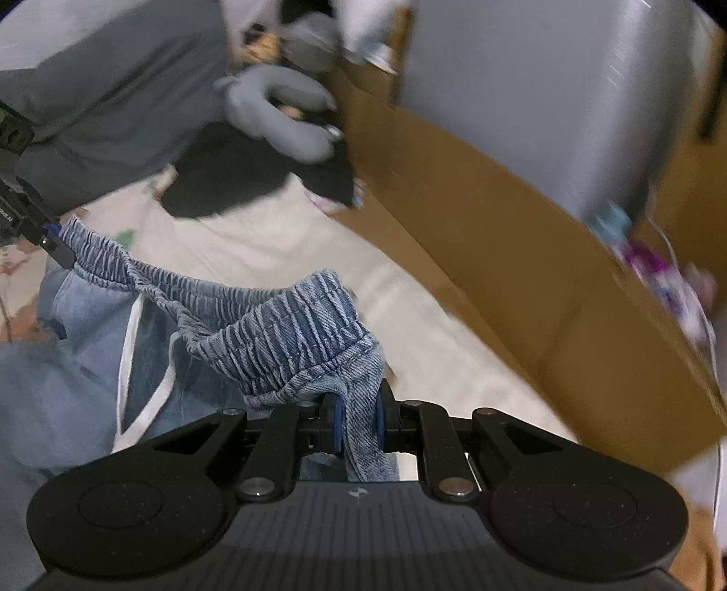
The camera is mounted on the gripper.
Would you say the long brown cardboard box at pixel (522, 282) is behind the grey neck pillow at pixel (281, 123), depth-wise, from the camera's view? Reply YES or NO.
NO.
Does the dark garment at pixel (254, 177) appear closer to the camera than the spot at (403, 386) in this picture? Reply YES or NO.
NO.
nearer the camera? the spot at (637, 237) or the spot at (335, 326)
spot at (335, 326)
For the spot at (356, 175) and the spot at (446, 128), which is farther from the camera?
spot at (356, 175)
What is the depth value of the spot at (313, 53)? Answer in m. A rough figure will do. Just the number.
0.62
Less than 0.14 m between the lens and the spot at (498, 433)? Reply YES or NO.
YES.
